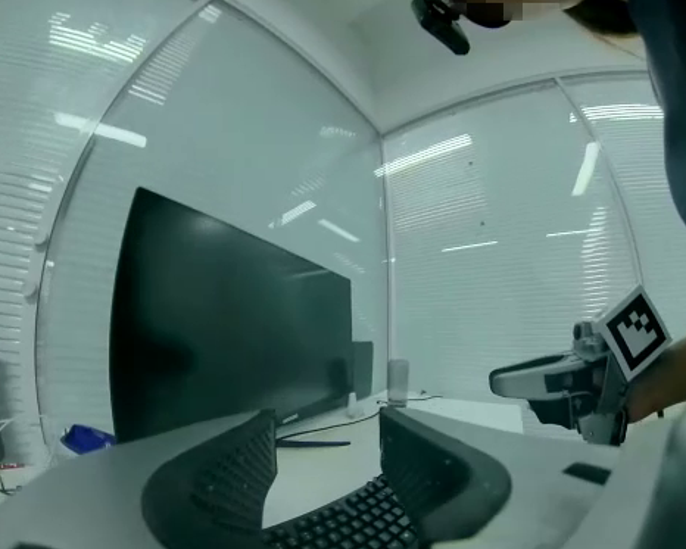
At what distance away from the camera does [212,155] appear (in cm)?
54.5

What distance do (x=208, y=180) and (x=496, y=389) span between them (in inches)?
28.71

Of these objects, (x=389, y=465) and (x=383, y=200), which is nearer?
(x=389, y=465)

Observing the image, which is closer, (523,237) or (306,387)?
(306,387)

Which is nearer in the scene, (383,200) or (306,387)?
(306,387)

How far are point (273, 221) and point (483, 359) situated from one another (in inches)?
39.74

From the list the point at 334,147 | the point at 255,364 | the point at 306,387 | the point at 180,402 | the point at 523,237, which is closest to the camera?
the point at 180,402

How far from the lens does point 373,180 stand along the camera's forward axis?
1.275 metres

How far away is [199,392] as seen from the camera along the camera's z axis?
0.820 ft

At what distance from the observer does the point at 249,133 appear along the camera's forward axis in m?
0.652

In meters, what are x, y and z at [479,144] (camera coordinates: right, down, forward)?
(0.743, -0.728, 1.058)

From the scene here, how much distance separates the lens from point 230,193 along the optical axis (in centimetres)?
57.8

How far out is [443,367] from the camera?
3.089 feet

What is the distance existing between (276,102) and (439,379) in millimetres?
1388

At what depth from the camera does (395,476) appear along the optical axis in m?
0.072

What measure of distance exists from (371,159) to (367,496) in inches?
59.00

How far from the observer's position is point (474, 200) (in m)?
1.026

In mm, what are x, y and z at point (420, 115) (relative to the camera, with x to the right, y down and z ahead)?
(517, -1077, 1323)

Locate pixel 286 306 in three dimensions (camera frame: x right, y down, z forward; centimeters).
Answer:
(-11.8, 6.7, 45.0)

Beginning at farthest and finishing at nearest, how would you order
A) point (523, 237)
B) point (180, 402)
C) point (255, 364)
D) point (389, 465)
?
point (523, 237) > point (255, 364) > point (180, 402) > point (389, 465)

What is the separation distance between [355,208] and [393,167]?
1.829ft

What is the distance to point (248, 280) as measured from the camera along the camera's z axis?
37.4cm

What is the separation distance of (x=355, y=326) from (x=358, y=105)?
1.361 m
